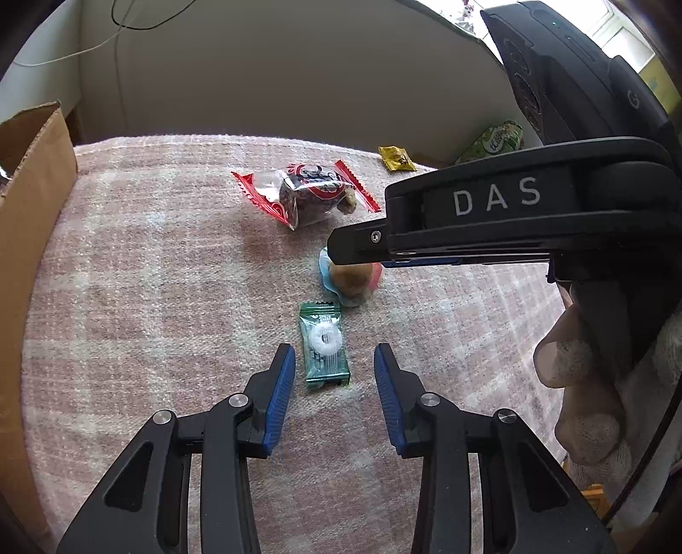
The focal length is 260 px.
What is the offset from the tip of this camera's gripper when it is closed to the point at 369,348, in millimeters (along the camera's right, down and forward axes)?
(20, 4, 20)

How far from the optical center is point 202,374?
0.359ft

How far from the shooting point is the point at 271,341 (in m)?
0.130

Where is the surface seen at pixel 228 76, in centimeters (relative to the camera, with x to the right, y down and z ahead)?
(-22.0, -42.2, 37.8)

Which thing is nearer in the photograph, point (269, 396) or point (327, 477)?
point (269, 396)

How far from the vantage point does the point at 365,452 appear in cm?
12.3

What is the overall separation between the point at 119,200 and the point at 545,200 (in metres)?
0.199

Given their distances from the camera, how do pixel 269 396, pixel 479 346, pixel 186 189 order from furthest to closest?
pixel 479 346 → pixel 186 189 → pixel 269 396

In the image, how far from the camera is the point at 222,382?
0.112 meters

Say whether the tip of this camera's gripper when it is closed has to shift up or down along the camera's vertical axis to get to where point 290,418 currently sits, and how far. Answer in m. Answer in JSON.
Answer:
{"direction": "down", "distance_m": 0.033}

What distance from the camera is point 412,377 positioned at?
0.088 m

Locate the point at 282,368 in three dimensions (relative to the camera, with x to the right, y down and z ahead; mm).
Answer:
(-22, 35, 103)

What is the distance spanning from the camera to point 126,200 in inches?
4.75

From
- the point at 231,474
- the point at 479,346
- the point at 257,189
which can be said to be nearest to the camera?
the point at 231,474

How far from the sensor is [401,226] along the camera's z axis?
6.5 centimetres

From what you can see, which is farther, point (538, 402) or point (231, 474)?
point (538, 402)

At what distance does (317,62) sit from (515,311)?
57.1 centimetres

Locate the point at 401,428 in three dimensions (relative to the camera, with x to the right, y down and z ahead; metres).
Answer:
(0.019, 0.043, 0.067)

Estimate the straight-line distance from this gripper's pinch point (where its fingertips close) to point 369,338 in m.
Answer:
0.031

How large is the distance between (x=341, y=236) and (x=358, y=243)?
0.016 metres

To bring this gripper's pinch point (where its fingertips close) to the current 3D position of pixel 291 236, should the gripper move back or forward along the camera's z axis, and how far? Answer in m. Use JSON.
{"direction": "forward", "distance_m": 0.029}

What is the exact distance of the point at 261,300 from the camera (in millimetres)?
137

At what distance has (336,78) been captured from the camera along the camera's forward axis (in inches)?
17.79

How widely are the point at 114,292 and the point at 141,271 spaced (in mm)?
20

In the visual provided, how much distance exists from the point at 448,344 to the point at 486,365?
5.0 cm

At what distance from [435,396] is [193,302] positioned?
0.118m
